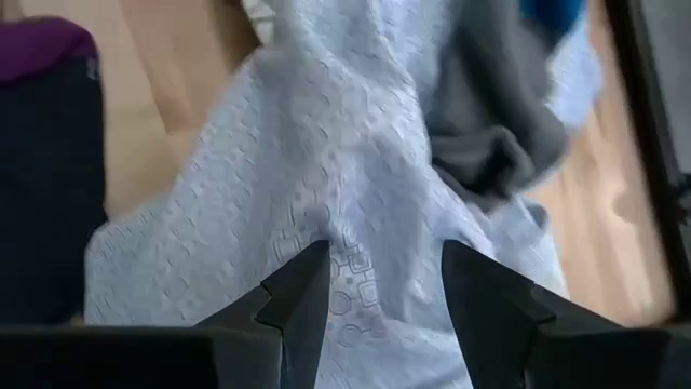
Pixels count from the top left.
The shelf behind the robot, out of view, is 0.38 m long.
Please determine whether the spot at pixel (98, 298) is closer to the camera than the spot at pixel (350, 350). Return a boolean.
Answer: false
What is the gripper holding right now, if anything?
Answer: Nothing that can be seen
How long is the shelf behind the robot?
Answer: The shelf behind the robot is 0.38 m long.
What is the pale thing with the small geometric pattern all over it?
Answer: A piece of patterned fabric
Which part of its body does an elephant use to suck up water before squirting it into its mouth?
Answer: Its trunk
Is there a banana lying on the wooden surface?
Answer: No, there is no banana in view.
